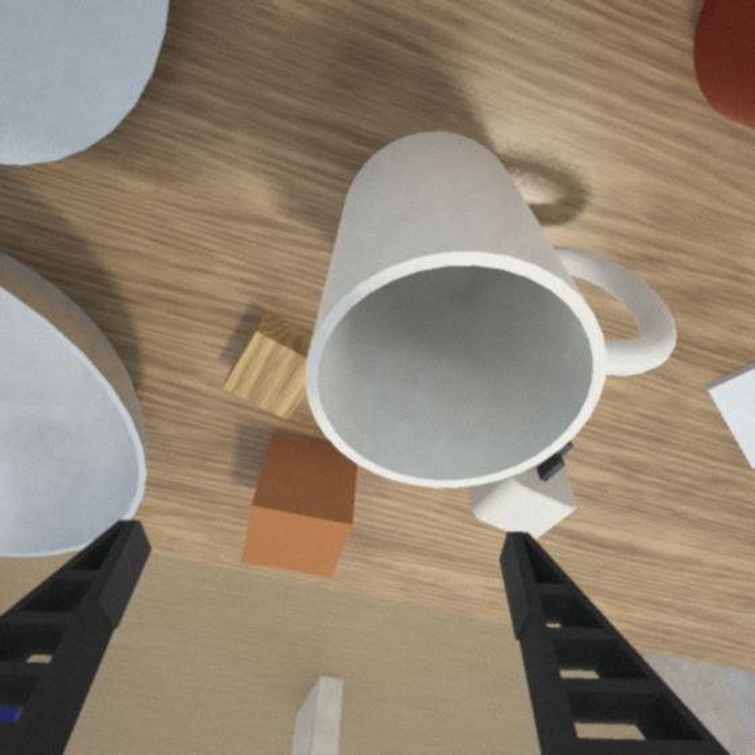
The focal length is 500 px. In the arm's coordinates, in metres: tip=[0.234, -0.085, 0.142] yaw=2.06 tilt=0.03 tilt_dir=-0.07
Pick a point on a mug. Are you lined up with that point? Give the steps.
Mug: pixel (461, 332)
Spot straight below the gripper: (361, 263)
Error right in the picture: about 0.044 m
Error up in the picture: about -0.015 m
Picture right, in the arm's axes = (cos(yaw), sin(yaw)) = (cos(2.06), sin(2.06)) = (-0.470, 0.883)
Picture up, in the arm's axes = (-sin(yaw), cos(yaw)) = (-0.883, -0.470)
Move = error right * picture right + error up * picture up = 0.044 * (-0.470, 0.883) + (-0.015) * (-0.883, -0.470) = (-0.007, 0.046) m
Target = tip + move = (0.234, -0.085) + (-0.007, 0.046) = (0.227, -0.039) m
Distance to move = sqrt((-0.007)^2 + 0.046^2) = 0.047 m
Lined up (within 0.02 m)? 0.047 >= 0.02, so no
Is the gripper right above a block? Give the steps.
Block: pixel (271, 366)
Spot straight below the gripper: (361, 263)
Error right in the picture: about -0.041 m
Error up in the picture: about -0.047 m
Picture right, in the arm's axes = (cos(yaw), sin(yaw)) = (cos(2.06), sin(2.06)) = (-0.470, 0.883)
Picture up, in the arm's axes = (-sin(yaw), cos(yaw)) = (-0.883, -0.470)
Move = error right * picture right + error up * picture up = -0.041 * (-0.470, 0.883) + (-0.047) * (-0.883, -0.470) = (0.061, -0.014) m
Target = tip + move = (0.234, -0.085) + (0.061, -0.014) = (0.295, -0.099) m
Distance to move = sqrt(0.061^2 + (-0.014)^2) = 0.063 m
Lined up (within 0.02 m)? 0.063 >= 0.02, so no
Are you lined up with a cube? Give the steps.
Cube: pixel (301, 507)
Spot straight below the gripper: (361, 263)
Error right in the picture: about -0.027 m
Error up in the picture: about -0.116 m
Picture right, in the arm's axes = (cos(yaw), sin(yaw)) = (cos(2.06), sin(2.06)) = (-0.470, 0.883)
Picture up, in the arm's axes = (-sin(yaw), cos(yaw)) = (-0.883, -0.470)
Move = error right * picture right + error up * picture up = -0.027 * (-0.470, 0.883) + (-0.116) * (-0.883, -0.470) = (0.115, 0.031) m
Target = tip + move = (0.234, -0.085) + (0.115, 0.031) = (0.349, -0.054) m
Distance to move = sqrt(0.115^2 + 0.031^2) = 0.119 m
Lined up (within 0.02 m)? 0.119 >= 0.02, so no
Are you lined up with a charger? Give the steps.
Charger: pixel (527, 498)
Spot straight below the gripper: (361, 263)
Error right in the picture: about 0.087 m
Error up in the picture: about -0.104 m
Picture right, in the arm's axes = (cos(yaw), sin(yaw)) = (cos(2.06), sin(2.06)) = (-0.470, 0.883)
Picture up, in the arm's axes = (-sin(yaw), cos(yaw)) = (-0.883, -0.470)
Move = error right * picture right + error up * picture up = 0.087 * (-0.470, 0.883) + (-0.104) * (-0.883, -0.470) = (0.051, 0.126) m
Target = tip + move = (0.234, -0.085) + (0.051, 0.126) = (0.285, 0.041) m
Distance to move = sqrt(0.051^2 + 0.126^2) = 0.136 m
Lined up (within 0.02 m)? 0.136 >= 0.02, so no
